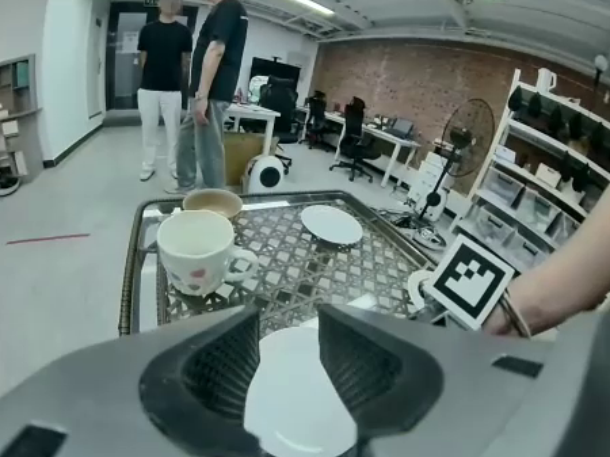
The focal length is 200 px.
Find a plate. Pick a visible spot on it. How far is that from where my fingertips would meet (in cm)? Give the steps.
Where the fingertips would meet: pixel (299, 299), depth: about 11.0 cm
Plate: pixel (330, 223), depth: about 50.7 cm
Forward = object depth - fingertip depth = 50.7 - 11.0 = 39.7 cm
Right of the fingertips: about 10.6 cm
Down from the fingertips: about -0.8 cm
Distance = sqrt(forward^2 + right^2 + down^2) = sqrt(39.7^2 + 10.6^2 + (-0.8)^2) = 41.1 cm
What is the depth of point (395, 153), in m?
2.72
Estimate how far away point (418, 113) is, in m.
2.85
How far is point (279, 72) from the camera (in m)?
4.40
